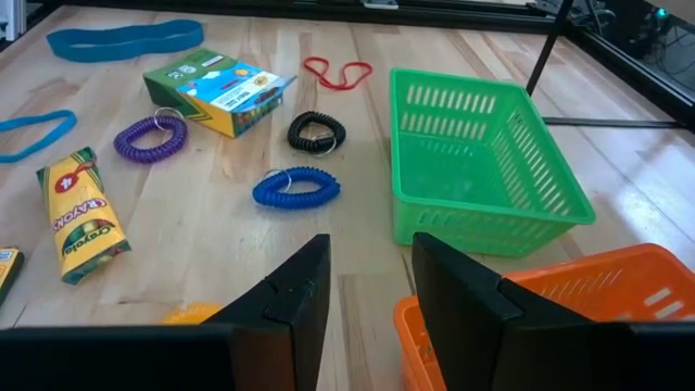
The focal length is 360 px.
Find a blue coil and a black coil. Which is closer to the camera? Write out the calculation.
Blue coil: pixel (268, 197), depth ≈ 24.2 cm
Black coil: pixel (319, 146), depth ≈ 28.9 cm
Compare the depths: 24.2 < 28.9
Answer: blue coil
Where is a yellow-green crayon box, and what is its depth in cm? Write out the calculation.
Pixel: (223, 91)
Edges: (151, 71), (271, 110)
Size in pixels = √((271 − 151)² + (110 − 71)²) = 126 px
True size ≈ 10.9 cm
Depth = focal length × true size ÷ size in pixels = 360 × 10.9 ÷ 126 = 31.1 cm
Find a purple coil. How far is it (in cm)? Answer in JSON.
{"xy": [150, 155], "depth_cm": 26.4}
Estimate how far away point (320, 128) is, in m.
0.317
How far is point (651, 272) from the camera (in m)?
0.181
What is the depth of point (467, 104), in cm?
30.5
